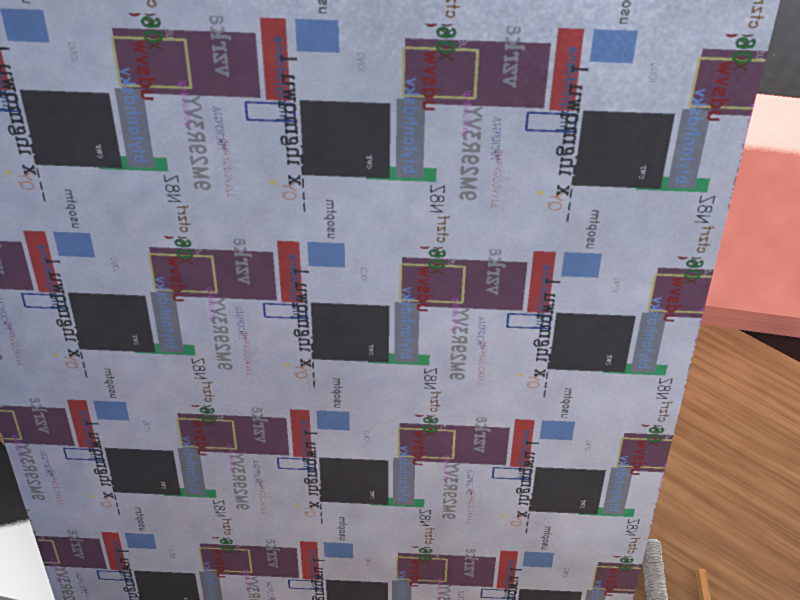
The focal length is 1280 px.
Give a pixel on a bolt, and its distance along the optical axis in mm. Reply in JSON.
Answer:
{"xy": [654, 571], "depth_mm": 466}

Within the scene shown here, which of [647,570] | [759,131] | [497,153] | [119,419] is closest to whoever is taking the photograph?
[497,153]

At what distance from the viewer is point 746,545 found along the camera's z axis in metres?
0.486

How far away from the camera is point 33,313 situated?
341mm

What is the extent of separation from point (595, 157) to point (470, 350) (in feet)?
0.233

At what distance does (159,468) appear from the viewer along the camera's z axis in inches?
15.17

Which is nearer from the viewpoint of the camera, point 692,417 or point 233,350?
point 233,350

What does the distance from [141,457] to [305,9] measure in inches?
6.47

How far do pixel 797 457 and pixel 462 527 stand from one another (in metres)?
0.184

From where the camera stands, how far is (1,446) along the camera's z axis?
1.700 ft

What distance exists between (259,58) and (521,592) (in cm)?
21.6

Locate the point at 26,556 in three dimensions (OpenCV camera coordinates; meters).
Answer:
(-0.140, 0.096, 0.480)

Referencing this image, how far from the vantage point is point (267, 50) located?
28.0 cm

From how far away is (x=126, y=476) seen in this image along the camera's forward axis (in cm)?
38.9

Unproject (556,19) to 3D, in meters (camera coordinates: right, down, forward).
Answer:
(0.033, -0.059, 0.271)

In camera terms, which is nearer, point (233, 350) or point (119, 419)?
point (233, 350)

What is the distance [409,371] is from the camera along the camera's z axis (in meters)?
0.350

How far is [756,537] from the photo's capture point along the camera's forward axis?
19.25 inches
